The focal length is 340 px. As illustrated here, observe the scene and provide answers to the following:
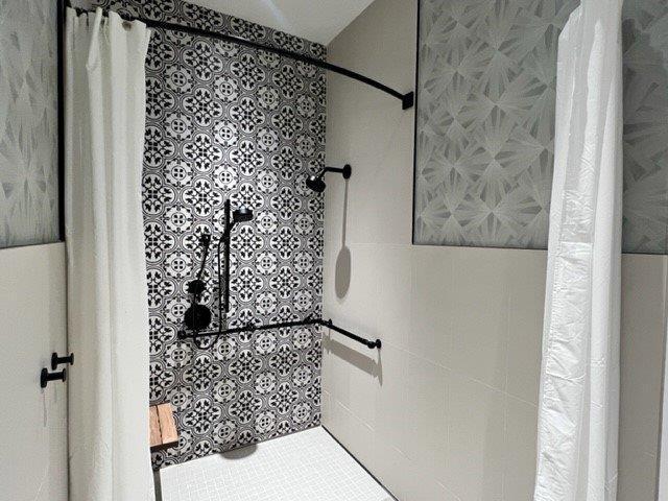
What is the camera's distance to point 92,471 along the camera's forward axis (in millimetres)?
1002

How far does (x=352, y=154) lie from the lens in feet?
5.95

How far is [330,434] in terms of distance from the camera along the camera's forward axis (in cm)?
202

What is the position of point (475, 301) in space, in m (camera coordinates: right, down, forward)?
(0.49, 0.17, 1.17)

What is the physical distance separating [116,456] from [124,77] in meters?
1.19

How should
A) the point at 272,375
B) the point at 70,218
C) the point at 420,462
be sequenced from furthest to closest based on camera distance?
the point at 272,375, the point at 420,462, the point at 70,218

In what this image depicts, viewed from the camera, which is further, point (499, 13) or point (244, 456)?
point (244, 456)

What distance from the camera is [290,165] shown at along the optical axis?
6.40 feet

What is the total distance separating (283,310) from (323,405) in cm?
66

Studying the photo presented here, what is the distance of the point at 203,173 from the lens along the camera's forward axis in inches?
68.1

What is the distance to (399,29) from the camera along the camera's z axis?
1.52 metres

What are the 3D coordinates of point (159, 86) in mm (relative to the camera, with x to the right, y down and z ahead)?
(-836, -786, 1622)

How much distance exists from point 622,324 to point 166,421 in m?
1.73

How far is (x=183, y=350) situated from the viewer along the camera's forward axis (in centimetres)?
172

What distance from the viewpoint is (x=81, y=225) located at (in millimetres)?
1034

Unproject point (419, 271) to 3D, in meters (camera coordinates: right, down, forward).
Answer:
(0.35, 0.09, 1.40)

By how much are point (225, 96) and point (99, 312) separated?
1.25 meters

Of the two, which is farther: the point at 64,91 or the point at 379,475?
the point at 379,475

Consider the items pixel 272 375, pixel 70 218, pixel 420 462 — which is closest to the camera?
pixel 70 218

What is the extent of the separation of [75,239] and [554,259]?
4.39ft

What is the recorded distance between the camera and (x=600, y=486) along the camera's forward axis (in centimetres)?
73

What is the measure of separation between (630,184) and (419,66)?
932 millimetres

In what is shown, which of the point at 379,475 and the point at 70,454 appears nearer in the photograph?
the point at 70,454
